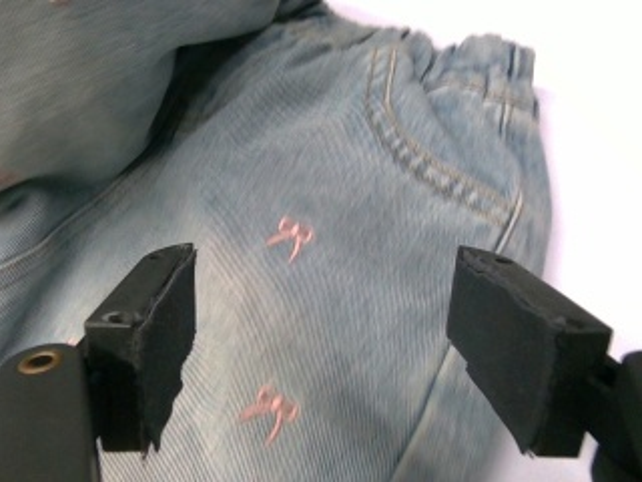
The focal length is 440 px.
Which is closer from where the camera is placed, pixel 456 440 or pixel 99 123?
pixel 456 440

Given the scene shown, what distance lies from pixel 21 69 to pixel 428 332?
0.18m

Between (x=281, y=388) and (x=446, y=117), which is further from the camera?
(x=446, y=117)

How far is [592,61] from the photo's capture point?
9.68 inches

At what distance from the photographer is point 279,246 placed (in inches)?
6.77

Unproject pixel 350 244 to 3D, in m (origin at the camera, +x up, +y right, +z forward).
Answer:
(-0.001, 0.011, 0.171)

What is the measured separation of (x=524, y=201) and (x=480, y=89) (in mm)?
59

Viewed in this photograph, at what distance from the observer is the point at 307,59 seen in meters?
0.21

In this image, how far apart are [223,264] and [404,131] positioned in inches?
3.63

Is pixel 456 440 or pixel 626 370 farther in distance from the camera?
pixel 456 440

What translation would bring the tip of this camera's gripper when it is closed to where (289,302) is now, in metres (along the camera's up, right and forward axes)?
(-0.017, -0.010, 0.054)

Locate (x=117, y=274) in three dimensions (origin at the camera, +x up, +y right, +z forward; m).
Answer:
(-0.014, -0.088, 0.182)

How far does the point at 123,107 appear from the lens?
185 millimetres

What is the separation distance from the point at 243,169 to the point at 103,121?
6.5 centimetres

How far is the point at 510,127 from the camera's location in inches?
7.50

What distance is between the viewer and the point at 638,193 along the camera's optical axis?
7.48 inches

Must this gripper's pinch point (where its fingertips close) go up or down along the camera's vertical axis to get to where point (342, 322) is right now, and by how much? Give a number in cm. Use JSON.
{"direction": "down", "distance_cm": 2.4}

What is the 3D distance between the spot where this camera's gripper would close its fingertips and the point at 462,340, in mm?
39

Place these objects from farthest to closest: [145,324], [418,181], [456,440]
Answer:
1. [418,181]
2. [456,440]
3. [145,324]

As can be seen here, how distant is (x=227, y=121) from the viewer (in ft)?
0.67

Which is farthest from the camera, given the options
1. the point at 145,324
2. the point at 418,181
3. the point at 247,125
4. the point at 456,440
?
the point at 247,125

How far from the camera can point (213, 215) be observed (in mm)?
182

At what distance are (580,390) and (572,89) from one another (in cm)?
20.9

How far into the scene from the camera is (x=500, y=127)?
19.0 centimetres

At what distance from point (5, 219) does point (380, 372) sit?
0.17m

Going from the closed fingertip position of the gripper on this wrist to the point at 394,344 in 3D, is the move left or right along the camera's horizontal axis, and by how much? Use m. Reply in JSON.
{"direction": "right", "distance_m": 0.028}

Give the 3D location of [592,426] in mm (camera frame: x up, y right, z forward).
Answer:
(-29, 42, 71)
